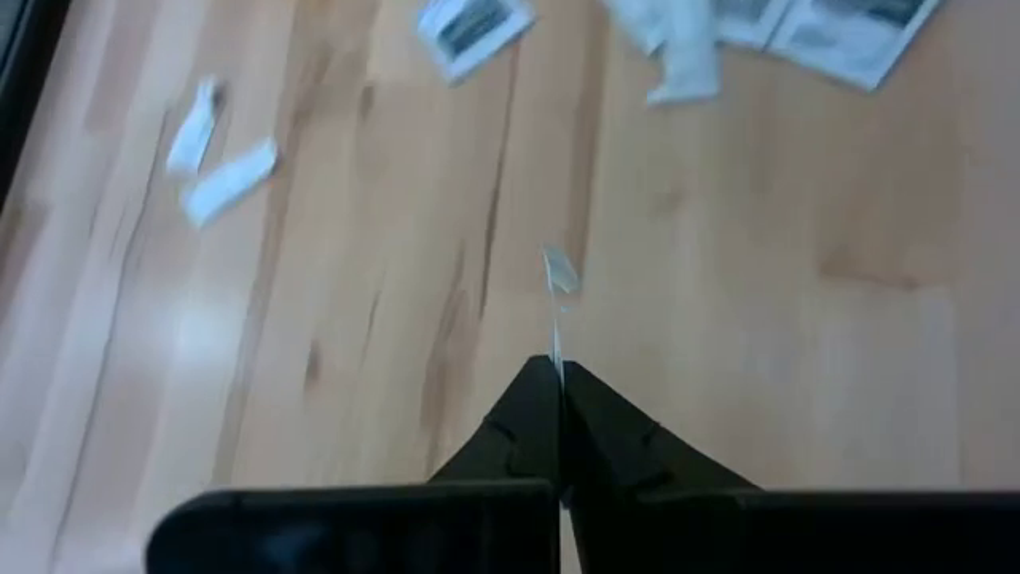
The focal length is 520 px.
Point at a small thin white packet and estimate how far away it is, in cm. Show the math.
Position in the image: (235, 177)
Edge pixels: (186, 214), (277, 146)
Size in pixels = sqrt((277 - 186)**2 + (214 - 146)**2) = 114 px
Physical size ~ 6.7 cm
Depth = focal length * physical size / size in pixels = 520 * 6.7 / 114 = 30.6 cm
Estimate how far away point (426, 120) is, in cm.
26.1
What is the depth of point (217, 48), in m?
0.319
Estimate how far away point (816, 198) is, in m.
0.199
